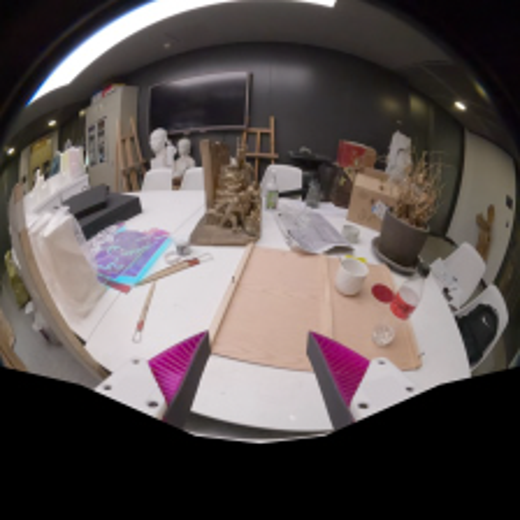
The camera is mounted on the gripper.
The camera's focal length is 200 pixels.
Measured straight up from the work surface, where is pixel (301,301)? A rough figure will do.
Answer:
~0 mm
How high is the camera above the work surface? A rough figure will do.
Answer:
~411 mm
